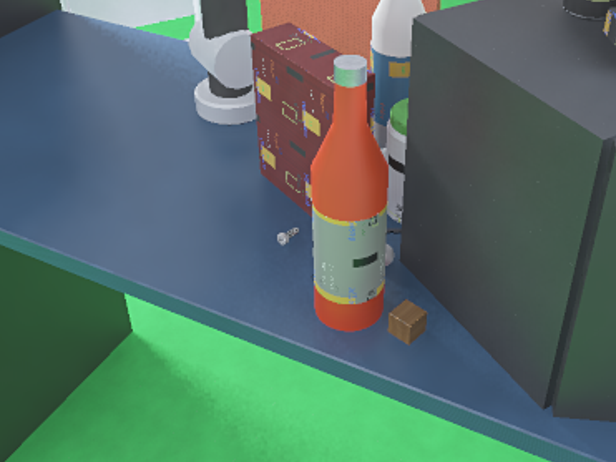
Give me the range from the camera to the bottle located at (x=349, y=208).
Options: 0.75 meters | 0.43 meters | 1.29 meters | 2.25 meters
0.75 meters
Based on this photo, what's the distance between the block located at (x=407, y=321) and the bottle located at (x=349, y=208)?
Options: 0.07 meters | 0.03 meters | 0.31 meters | 0.15 meters
0.15 meters
Where along the depth axis is the spot at pixel (x=595, y=19), counting from the camera?
Options: 1.87 meters | 0.72 meters | 1.16 meters
0.72 meters
What distance separates the spot at pixel (x=213, y=40) from the camera?
Options: 1.12 meters | 0.30 meters | 0.58 meters | 2.15 meters
1.12 meters
The spot at pixel (x=246, y=289) is how far from the camera?
Options: 0.58 meters | 0.91 meters
0.91 meters
Okay, the spot at pixel (x=117, y=275) versus the spot at pixel (x=508, y=344): which one's closer to the camera?
Options: the spot at pixel (x=508, y=344) | the spot at pixel (x=117, y=275)
the spot at pixel (x=508, y=344)
